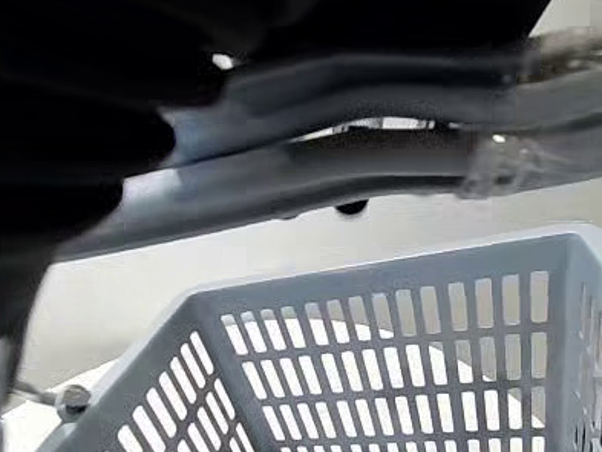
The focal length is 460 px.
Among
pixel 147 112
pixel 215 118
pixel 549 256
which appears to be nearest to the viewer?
pixel 147 112

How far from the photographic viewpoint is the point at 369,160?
10.7 centimetres

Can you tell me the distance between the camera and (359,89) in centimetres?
9.9

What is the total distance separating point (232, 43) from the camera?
0.208 feet

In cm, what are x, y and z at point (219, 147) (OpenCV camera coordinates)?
(-1.8, -1.7, 10.3)

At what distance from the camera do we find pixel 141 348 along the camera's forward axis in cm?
25.5

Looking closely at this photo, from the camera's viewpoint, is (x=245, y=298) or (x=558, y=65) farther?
(x=245, y=298)

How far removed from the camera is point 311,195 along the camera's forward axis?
0.110m

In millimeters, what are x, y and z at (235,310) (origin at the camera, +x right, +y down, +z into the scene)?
(-43, 56, 300)

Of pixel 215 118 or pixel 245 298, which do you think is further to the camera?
pixel 245 298

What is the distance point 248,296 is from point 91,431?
123mm

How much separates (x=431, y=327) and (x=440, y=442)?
0.278 feet

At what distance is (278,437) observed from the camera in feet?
1.203

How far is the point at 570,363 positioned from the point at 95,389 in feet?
0.829

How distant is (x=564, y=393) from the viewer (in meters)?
0.263

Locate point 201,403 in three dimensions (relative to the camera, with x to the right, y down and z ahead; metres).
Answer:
(-0.062, 0.112, 0.280)

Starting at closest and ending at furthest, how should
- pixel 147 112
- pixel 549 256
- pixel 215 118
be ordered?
pixel 147 112
pixel 215 118
pixel 549 256

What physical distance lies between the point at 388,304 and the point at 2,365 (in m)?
0.200

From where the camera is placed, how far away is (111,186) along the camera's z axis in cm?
7.2

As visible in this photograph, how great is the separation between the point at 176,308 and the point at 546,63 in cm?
24.4

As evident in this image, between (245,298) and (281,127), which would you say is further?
(245,298)

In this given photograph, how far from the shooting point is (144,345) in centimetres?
25.7

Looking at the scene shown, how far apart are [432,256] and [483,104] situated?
163 mm
